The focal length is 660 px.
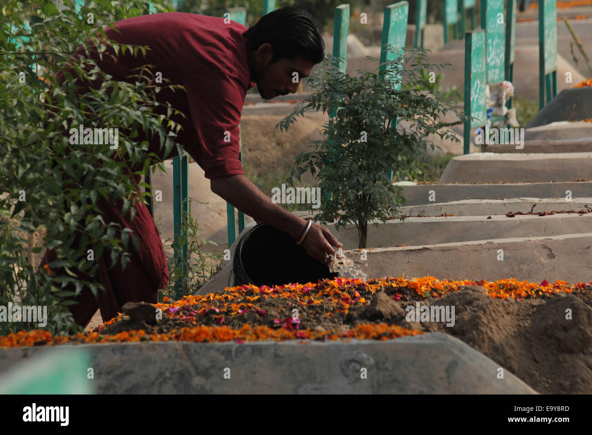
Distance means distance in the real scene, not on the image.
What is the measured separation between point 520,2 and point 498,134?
1413 cm

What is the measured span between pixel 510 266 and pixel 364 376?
218 cm

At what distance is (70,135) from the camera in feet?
7.47

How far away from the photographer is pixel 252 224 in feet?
14.4

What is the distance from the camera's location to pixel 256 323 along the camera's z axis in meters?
2.54

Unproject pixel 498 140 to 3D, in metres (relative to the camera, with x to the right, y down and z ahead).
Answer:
(2.32, -0.88, 7.55)

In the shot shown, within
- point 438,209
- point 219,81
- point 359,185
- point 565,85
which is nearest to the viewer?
point 219,81

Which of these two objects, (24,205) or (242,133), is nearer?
(24,205)

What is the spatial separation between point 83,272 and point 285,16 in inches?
53.6

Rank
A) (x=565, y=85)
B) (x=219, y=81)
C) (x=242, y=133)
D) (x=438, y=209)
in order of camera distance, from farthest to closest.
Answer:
(x=565, y=85)
(x=242, y=133)
(x=438, y=209)
(x=219, y=81)

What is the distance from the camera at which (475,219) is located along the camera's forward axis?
4.39 meters

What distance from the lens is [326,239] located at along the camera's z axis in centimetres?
277

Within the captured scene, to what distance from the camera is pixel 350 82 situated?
4254mm

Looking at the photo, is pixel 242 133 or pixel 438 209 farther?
pixel 242 133

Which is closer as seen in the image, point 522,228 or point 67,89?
point 67,89

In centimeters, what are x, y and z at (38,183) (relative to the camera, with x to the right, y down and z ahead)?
(-84, -11, 215)

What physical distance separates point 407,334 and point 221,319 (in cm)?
80

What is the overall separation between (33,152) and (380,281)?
173cm

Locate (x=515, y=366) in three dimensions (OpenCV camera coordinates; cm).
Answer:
(79, 54, 239)

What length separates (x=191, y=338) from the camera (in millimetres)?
2143

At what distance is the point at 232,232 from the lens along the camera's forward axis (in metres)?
5.00

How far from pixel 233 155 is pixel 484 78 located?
5.28 metres

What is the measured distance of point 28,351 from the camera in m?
2.06
